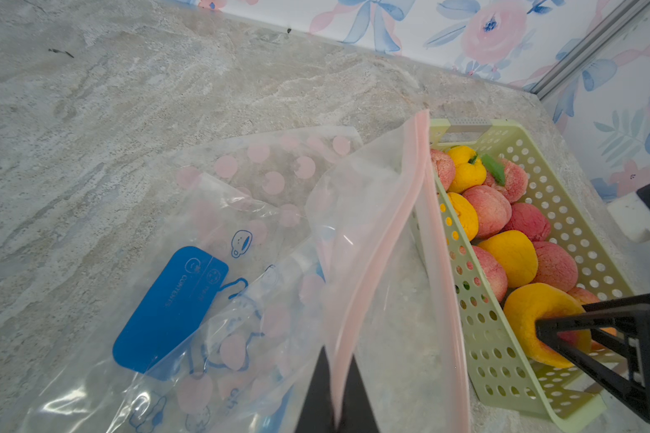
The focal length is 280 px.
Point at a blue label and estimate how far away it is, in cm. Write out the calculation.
Position in the image: (169, 313)
Edges: (143, 298), (197, 327)
Size in pixels = √((197 - 143)² + (327 - 298)²) = 61 px
Actual size ≈ 4.7 cm
Distance from the camera = focal length · actual size / size in pixels = 280 · 4.7 / 61 = 21.6 cm
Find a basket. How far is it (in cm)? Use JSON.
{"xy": [530, 387], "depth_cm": 22.7}
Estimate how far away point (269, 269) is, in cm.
27.2
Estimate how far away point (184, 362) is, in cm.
21.8
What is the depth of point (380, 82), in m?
0.485
